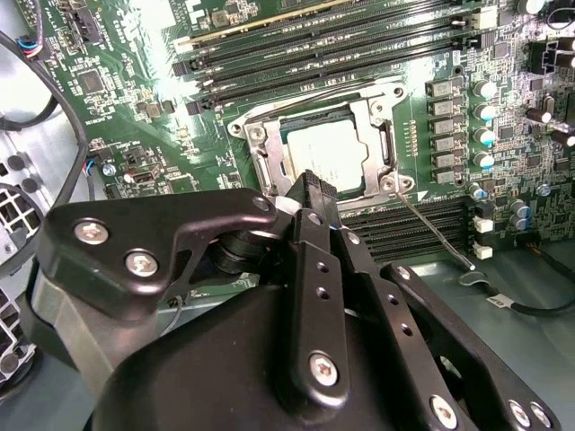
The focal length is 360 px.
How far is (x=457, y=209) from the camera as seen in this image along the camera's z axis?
0.22m

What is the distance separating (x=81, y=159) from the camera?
0.654 ft

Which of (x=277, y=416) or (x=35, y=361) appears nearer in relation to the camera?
(x=277, y=416)

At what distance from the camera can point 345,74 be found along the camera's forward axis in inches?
7.51

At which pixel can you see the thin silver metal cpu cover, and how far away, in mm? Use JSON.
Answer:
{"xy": [270, 161], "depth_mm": 210}

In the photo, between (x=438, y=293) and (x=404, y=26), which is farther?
(x=438, y=293)

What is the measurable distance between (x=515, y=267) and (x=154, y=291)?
23.3 centimetres

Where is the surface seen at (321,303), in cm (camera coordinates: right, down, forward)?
(0.8, 2.1, 8.4)

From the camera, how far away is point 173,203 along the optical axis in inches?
3.78

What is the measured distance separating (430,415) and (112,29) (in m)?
0.22

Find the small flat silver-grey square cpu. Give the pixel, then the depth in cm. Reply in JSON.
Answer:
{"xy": [325, 148], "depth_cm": 20.4}

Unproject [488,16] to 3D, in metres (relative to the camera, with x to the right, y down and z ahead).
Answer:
(0.094, -0.091, 0.163)

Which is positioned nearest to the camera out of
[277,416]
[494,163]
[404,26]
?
[277,416]

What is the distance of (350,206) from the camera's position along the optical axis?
227 millimetres

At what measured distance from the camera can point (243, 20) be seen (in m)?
0.18

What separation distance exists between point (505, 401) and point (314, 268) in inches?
2.09

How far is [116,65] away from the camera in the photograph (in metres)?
0.20

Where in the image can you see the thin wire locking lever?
[431,229]

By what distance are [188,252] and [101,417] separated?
4.8cm

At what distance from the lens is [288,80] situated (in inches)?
7.60
